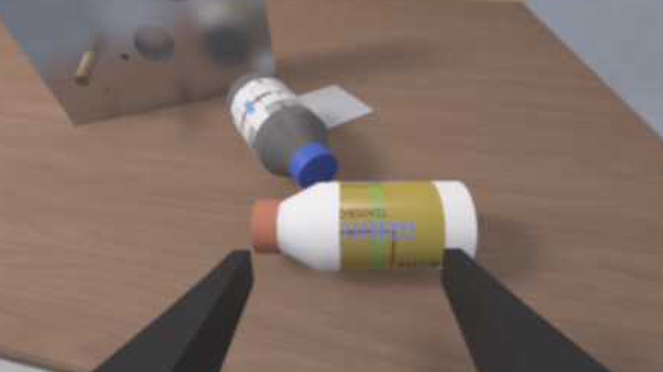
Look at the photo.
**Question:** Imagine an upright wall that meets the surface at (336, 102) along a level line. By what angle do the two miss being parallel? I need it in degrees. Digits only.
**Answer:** 90

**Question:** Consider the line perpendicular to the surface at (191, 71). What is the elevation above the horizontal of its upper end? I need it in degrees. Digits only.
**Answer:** 0

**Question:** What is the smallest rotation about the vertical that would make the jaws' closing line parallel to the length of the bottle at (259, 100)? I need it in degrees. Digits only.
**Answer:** 57

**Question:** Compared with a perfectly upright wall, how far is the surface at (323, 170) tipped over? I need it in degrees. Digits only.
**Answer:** 0

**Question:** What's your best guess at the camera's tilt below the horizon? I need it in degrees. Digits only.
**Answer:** 45

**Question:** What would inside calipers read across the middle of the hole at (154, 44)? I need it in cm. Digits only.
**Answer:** 3.2

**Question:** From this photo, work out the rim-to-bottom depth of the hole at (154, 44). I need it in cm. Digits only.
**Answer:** 2.3

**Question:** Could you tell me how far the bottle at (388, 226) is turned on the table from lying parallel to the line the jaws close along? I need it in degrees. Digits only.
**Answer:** 1

